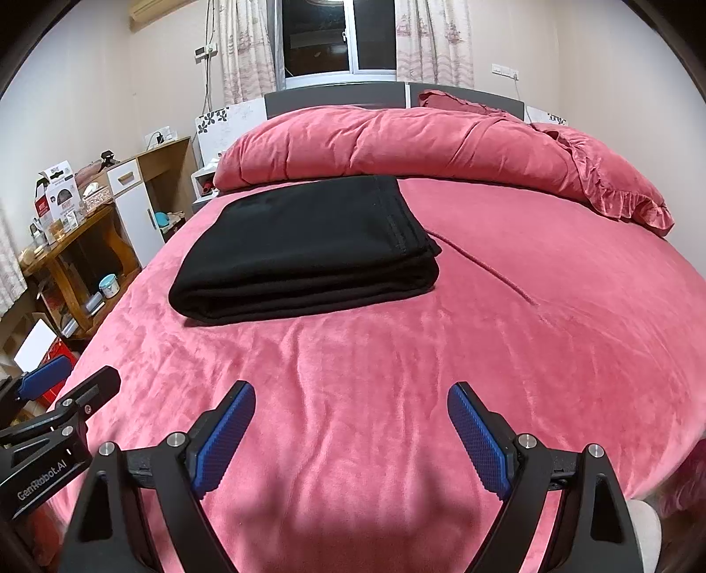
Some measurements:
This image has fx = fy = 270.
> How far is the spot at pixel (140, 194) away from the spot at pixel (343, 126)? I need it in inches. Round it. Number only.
52
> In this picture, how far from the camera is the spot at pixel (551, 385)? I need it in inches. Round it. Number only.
8
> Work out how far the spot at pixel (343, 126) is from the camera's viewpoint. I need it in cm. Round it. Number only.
60
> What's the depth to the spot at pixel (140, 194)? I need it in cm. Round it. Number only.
112
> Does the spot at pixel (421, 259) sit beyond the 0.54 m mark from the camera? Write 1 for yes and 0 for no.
0
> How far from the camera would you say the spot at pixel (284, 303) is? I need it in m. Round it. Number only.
0.28
